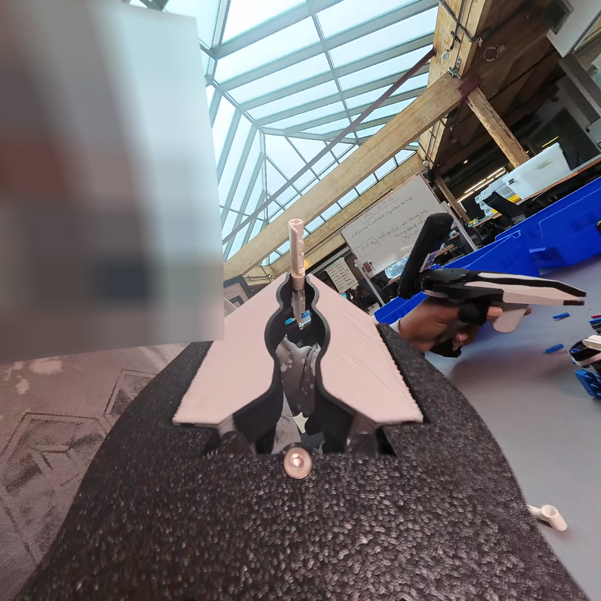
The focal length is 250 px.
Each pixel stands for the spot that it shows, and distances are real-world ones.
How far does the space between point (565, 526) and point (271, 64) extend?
6272mm

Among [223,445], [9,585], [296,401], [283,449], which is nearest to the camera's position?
[223,445]

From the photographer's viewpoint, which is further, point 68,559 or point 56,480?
point 56,480

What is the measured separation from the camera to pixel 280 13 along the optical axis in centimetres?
386.6

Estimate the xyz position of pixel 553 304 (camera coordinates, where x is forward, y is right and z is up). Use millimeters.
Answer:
(266, 267, -4)

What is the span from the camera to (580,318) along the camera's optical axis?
0.310 metres

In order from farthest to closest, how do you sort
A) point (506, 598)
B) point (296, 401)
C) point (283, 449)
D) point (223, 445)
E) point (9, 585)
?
point (296, 401)
point (283, 449)
point (9, 585)
point (223, 445)
point (506, 598)

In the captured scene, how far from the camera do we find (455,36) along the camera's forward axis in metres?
3.814

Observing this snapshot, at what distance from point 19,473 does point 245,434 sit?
0.670ft

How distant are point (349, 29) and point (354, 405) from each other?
6264mm

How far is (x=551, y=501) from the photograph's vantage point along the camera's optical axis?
6.00 inches

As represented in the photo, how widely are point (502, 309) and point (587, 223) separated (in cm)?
35.4

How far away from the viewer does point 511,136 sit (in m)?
4.322

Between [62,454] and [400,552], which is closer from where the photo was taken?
[400,552]

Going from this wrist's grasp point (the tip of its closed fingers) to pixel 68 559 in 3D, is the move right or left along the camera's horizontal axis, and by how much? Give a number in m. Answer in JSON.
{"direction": "left", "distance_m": 0.039}

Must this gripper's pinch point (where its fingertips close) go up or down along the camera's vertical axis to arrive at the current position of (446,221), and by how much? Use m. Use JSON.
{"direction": "up", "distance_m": 0.089}

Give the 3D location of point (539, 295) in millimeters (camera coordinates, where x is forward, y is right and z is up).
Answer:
(270, 257, 6)

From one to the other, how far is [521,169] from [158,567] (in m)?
4.936

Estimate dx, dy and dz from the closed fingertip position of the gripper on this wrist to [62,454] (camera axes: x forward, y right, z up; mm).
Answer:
(25, -168, -123)

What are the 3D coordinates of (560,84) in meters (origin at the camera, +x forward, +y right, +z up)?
(4.820, 4.969, 4.131)

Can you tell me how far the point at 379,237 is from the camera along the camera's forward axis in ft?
8.292

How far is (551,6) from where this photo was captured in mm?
3730

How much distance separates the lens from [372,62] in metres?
4.862

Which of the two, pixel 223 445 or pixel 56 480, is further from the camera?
pixel 56 480

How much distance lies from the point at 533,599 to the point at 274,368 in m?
0.063

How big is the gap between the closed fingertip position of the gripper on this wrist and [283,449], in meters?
0.258

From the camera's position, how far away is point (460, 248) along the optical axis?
3.674 metres
